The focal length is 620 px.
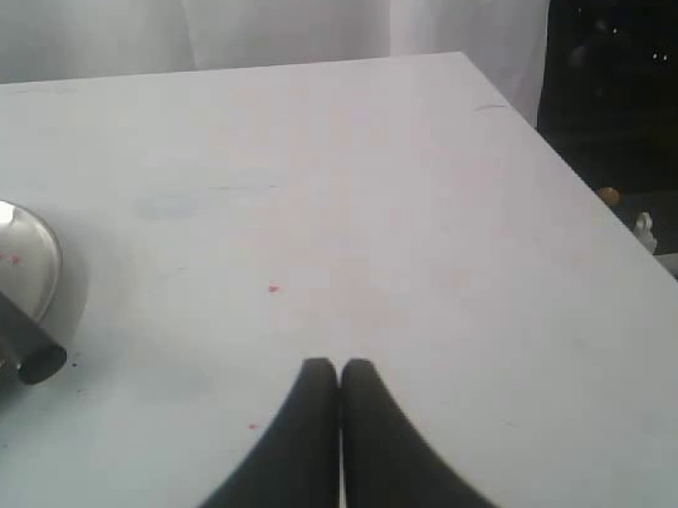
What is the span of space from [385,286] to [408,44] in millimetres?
472

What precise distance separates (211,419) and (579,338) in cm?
21.5

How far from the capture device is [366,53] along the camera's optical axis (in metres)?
0.779

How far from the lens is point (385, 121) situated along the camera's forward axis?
0.596 metres

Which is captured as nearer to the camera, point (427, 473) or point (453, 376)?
point (427, 473)

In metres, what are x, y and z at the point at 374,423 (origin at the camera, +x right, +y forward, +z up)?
(0.005, 0.087, -0.023)

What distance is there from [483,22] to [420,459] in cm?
77.8

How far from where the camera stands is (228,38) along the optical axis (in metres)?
0.745

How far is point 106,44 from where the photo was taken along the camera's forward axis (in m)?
0.728

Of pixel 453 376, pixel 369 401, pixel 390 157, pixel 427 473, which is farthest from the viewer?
pixel 390 157

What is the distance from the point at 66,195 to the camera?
1.608ft

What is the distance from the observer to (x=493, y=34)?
782 millimetres

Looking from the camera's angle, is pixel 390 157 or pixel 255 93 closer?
pixel 390 157

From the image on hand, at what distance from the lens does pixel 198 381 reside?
34.2 cm

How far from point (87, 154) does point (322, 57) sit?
34.6 centimetres

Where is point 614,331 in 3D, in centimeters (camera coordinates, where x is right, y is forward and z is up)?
(16.3, 37.4, -4.6)

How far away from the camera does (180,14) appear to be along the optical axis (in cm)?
72.0

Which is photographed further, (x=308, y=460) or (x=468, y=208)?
(x=468, y=208)

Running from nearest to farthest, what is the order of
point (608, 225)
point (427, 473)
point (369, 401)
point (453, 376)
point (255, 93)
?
point (427, 473)
point (369, 401)
point (453, 376)
point (608, 225)
point (255, 93)

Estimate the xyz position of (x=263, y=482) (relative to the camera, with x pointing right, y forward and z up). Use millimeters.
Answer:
(-9, 73, -27)

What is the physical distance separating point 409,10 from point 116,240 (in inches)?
19.11

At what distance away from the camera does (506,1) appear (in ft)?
2.481

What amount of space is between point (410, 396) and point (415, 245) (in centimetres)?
13.4
